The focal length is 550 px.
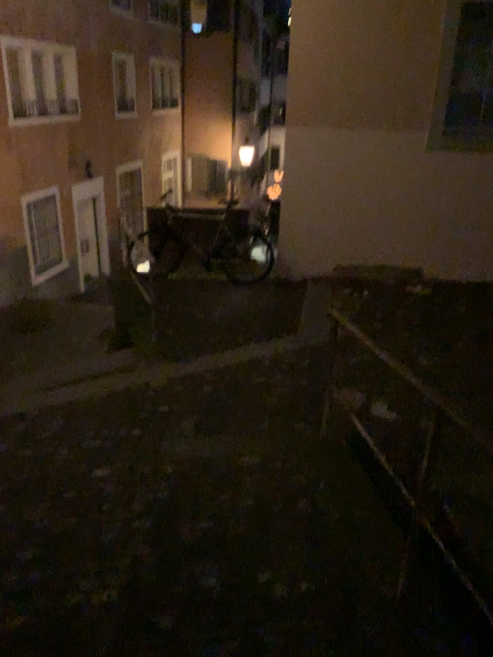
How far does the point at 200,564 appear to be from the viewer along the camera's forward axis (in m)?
2.05

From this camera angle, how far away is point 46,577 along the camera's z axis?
2006mm

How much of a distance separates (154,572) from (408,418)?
2.28 m

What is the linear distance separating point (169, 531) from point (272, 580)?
0.54 m

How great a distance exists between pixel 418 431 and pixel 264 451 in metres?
1.17

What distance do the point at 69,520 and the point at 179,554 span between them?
22.9 inches

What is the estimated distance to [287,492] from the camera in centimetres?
257

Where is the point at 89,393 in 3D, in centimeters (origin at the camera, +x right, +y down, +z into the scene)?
(-116, 53, 411)

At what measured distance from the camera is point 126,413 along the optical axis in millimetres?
3707

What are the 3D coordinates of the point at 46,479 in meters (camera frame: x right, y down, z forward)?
(-1.01, 0.81, 2.80)

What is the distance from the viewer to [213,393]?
404 centimetres

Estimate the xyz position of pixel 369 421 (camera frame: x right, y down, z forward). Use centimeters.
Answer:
(86, 69, 379)

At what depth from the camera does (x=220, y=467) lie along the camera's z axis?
2.88m

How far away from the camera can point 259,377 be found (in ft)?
14.1

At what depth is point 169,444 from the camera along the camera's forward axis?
3.23 metres

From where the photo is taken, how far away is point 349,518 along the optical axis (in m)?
2.36
